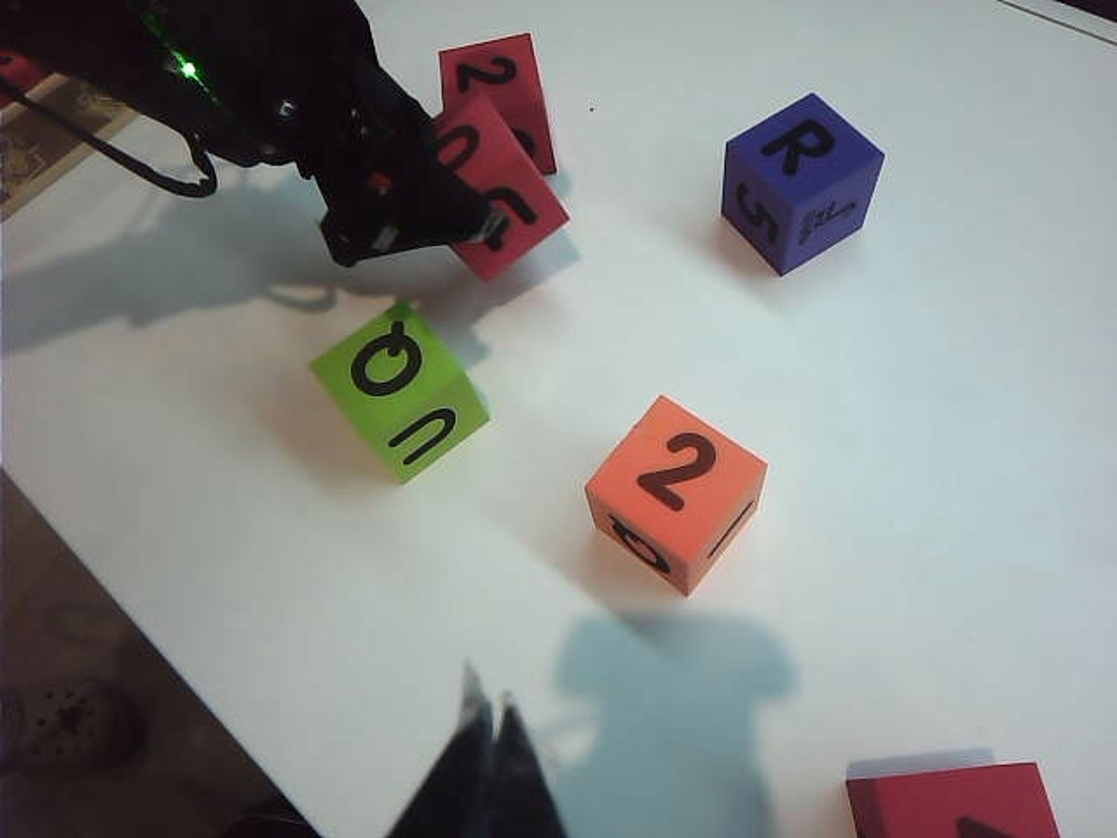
If a pointer landed on the lime-green block @ column 393, row 379 when it was meant for the orange block @ column 672, row 493, which direction would correct it, right or left?
right

Rotate this picture by 180°. Which side is the orange block @ column 672, row 493 on relative to the lime-green block @ column 393, row 379, right or left?
left

